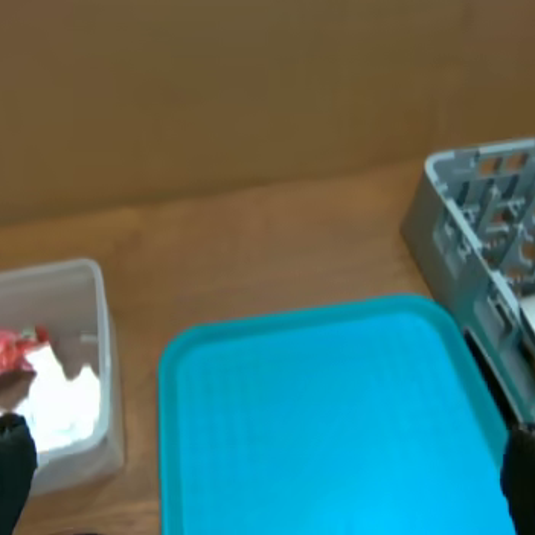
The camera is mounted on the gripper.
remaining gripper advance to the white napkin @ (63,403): 26.7 cm
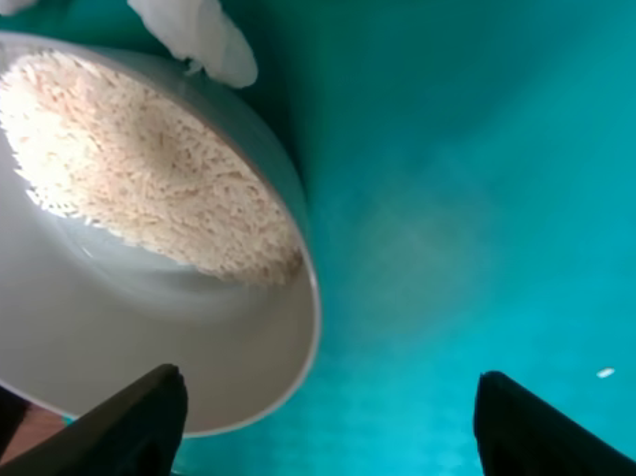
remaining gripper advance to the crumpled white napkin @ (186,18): 3.1 cm
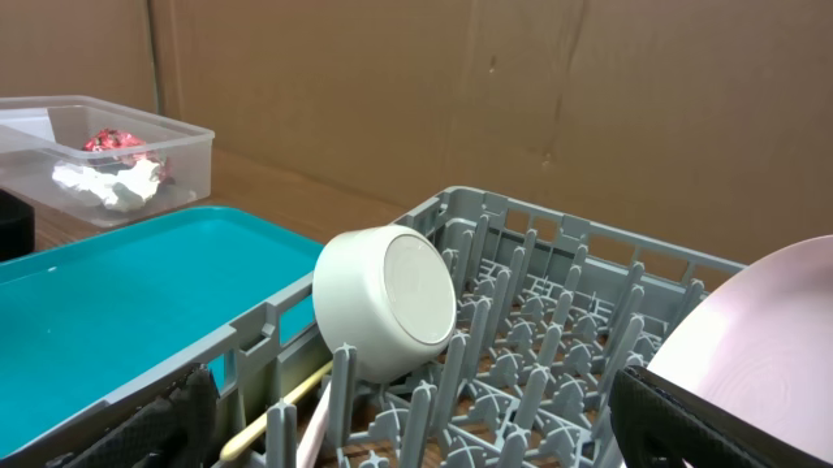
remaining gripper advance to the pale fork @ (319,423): 11.7 cm
